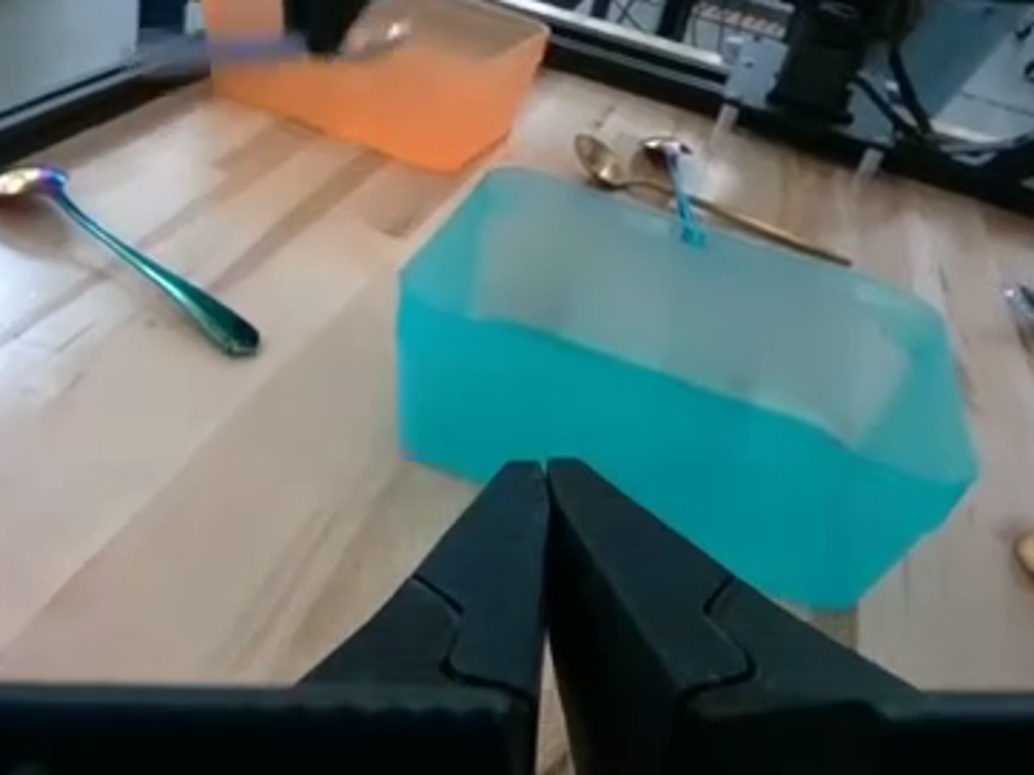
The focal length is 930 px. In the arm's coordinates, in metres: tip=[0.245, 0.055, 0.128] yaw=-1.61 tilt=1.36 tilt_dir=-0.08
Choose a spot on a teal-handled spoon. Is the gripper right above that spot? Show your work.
Teal-handled spoon: pixel (121, 260)
Going straight down, the gripper lands: below the picture
Error right in the picture ≈ -0.140 m
Error up in the picture ≈ 0.270 m
Picture right, in the arm's axes = (cos(yaw), sin(yaw)) = (cos(-1.61), sin(-1.61)) = (-0.039, -0.999)
Picture up, in the arm's axes = (-sin(yaw), cos(yaw)) = (0.999, -0.039)
Move = error right · picture right + error up · picture up = -0.140 · (-0.039, -0.999) + 0.270 · (0.999, -0.039) = (0.275, 0.129) m
Goal = tip + move = (0.245, 0.055) + (0.275, 0.129) = (0.520, 0.184) m
Length of the move = √(0.275² + 0.129²) = 0.304 m
Lined up (within 0.02 m)? 0.304 ≥ 0.02, so no
